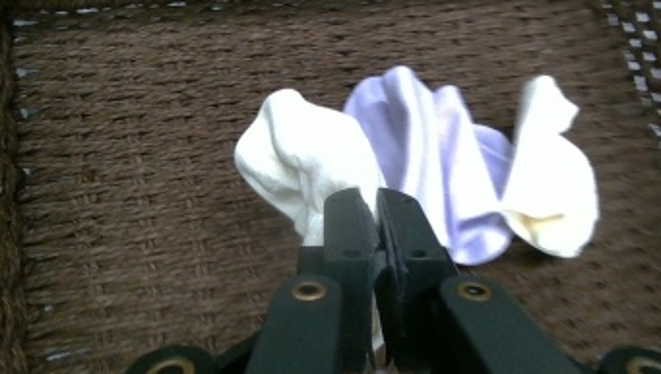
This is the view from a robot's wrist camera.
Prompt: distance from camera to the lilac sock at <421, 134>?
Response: 19.5 centimeters

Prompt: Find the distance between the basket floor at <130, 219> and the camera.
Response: 22.0 centimeters

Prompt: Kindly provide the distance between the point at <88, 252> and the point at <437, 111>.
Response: 19.7 centimeters

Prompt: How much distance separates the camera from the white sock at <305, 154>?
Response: 13.4 centimeters

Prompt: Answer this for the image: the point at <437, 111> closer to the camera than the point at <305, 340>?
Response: Nope

